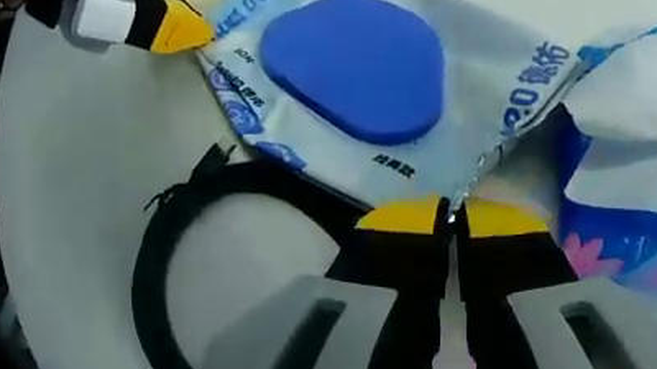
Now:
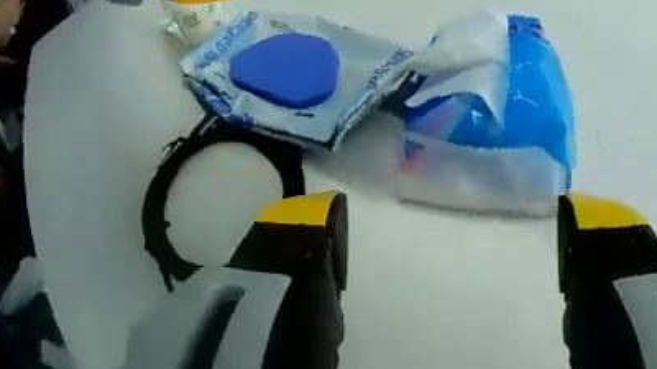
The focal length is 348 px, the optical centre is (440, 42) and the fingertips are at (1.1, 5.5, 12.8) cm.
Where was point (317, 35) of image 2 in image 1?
[401, 3]
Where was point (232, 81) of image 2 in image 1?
[264, 69]
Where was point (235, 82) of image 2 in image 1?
[270, 74]
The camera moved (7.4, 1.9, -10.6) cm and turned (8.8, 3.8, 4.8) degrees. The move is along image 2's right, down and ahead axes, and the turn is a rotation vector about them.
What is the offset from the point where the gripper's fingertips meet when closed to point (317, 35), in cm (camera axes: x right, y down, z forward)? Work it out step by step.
In image 1: (401, 3)
Lens distortion: too large to triangulate
Estimated depth ≈ 29.9 cm
Right of the camera ≈ -11.1 cm
Down from the camera ≈ -0.7 cm
Offset = (right, down, depth) - fingertips = (-11.1, -0.7, 29.9) - (1.1, 5.5, 12.8) = (-12.2, -6.2, 17.1) cm
Would closing now pinch that exact spot? no
